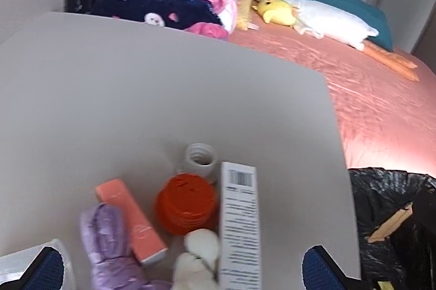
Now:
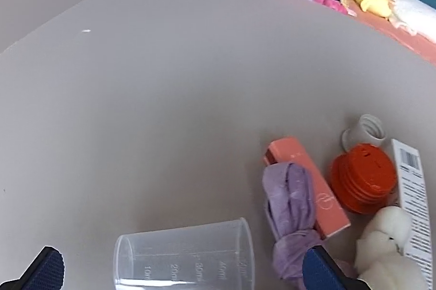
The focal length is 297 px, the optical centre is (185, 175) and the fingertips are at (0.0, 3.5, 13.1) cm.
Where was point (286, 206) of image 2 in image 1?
[94, 241]
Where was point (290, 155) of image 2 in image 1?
[111, 195]
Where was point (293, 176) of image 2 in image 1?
[101, 216]
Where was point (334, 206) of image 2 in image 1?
[149, 234]
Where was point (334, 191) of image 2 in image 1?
[153, 221]
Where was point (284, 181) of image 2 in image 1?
[93, 221]
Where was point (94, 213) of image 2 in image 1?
out of view
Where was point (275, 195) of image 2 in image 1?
[85, 233]
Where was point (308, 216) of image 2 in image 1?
[117, 247]
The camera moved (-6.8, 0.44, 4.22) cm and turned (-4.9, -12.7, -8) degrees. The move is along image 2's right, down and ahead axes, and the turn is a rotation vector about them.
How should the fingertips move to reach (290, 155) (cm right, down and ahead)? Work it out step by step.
Same point in image 1: (111, 195)
Lens distortion: small
Corrected for the turn = (111, 195) rotated by (4.9, 12.7, 8) degrees = (178, 164)
Shift in x = 178 - 290 = -112 px
Pixels from centre = 178 - 185 = -7 px
Depth = (focal length × move right - pixels from centre × move ahead) / shift = (297 × (-6.8) - (-7) × 4.22) / (-112) = (-2019.6 - (-29.54)) / (-112) = -1990.06 / (-112) = 17.8 cm
Right of the camera ≈ 6.6 cm
Down from the camera ≈ -1.2 cm
Offset = (right, down, depth) - fingertips = (6.6, -1.2, 17.8) - (0.0, 3.5, 13.1) = (6.6, -4.7, 4.7) cm
If I closed now, would that point be between the fingertips? no
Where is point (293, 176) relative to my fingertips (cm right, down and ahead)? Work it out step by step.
Same point in image 1: (101, 216)
Lens distortion: small
Corrected for the turn = (101, 216) rotated by (4.9, 12.7, 8) degrees = (166, 182)
Shift in x = 166 - 293 = -127 px
Pixels from centre = 166 - 185 = -19 px
Depth = (focal length × move right - pixels from centre × move ahead) / shift = (297 × (-6.8) - (-19) × 4.22) / (-127) = (-2019.6 - (-80.18)) / (-127) = -1939.42 / (-127) = 15.3 cm
Right of the camera ≈ 5.8 cm
Down from the camera ≈ 0.1 cm
Offset = (right, down, depth) - fingertips = (5.8, 0.1, 15.3) - (0.0, 3.5, 13.1) = (5.8, -3.4, 2.2) cm
If I closed now, would that point be between the fingertips? no
